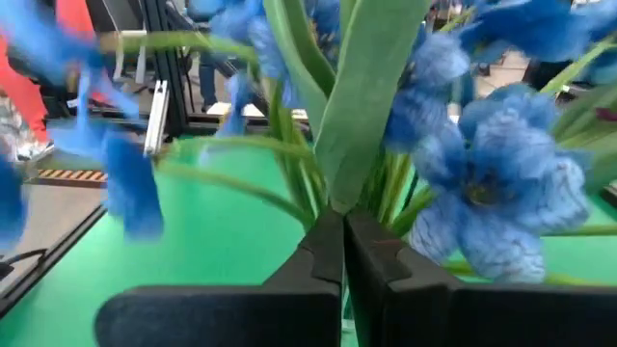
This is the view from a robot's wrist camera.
> Say which is nearer to the lens: point (189, 189) or point (91, 284).
point (91, 284)
> Of the two, point (336, 178) and point (338, 281), which one is farther back?
point (336, 178)
> Point (215, 189) and point (81, 289): which is further from the camera?
point (215, 189)
> How far back from the lens is point (40, 133) in millimetres? Leave out the unit.
2397
> Estimate the real-world distance between point (40, 133) and point (189, 189). In millimetres, please. Leave out the unit.
2715
